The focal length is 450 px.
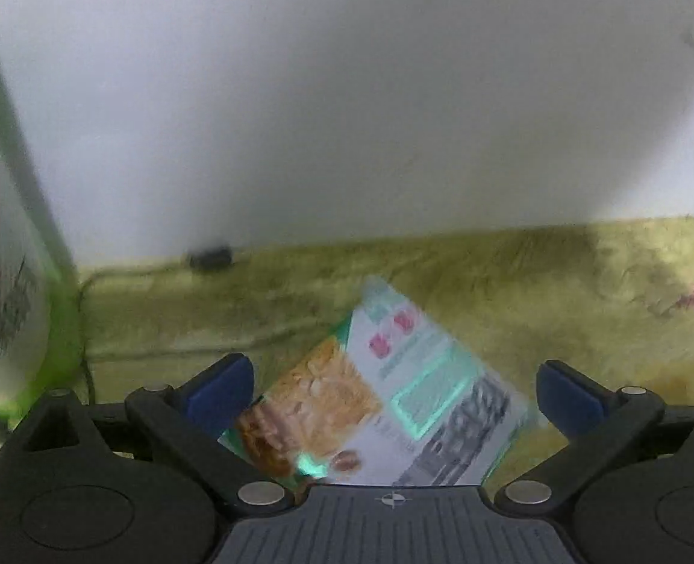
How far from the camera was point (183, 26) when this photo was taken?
0.11 metres

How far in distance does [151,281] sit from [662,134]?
0.31 m

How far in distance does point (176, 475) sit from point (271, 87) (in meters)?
0.12

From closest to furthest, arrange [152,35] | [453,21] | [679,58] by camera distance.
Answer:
[152,35] → [453,21] → [679,58]

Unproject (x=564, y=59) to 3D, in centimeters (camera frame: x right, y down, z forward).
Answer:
(9.3, -9.7, 16.4)

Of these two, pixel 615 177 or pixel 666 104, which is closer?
pixel 666 104

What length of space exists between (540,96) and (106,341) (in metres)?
0.21

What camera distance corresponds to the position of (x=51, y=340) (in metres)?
0.15

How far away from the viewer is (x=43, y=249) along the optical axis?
5.44 inches

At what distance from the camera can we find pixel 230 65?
0.429 ft

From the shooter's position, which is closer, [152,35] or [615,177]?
[152,35]

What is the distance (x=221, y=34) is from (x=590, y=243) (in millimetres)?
242

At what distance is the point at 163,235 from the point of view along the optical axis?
186 millimetres

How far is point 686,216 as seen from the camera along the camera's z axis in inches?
12.50

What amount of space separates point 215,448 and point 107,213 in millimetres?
132

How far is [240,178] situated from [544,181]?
0.18m

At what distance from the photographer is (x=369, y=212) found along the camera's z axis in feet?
0.73

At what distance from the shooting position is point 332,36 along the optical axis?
13.2 cm

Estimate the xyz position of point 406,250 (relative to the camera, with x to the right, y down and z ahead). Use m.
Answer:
(0.029, -0.015, 0.215)

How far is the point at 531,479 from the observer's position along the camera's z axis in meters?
0.06

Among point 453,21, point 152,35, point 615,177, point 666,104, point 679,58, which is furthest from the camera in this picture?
point 615,177

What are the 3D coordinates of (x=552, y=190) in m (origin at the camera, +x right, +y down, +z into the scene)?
(0.130, -0.058, 0.262)

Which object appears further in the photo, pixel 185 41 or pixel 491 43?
pixel 491 43
